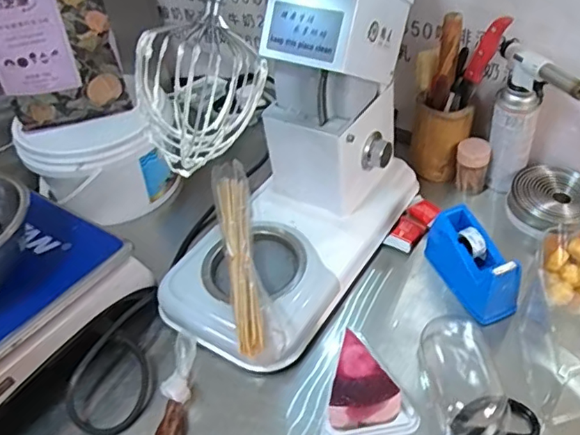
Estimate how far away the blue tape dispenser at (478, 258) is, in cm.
70.3
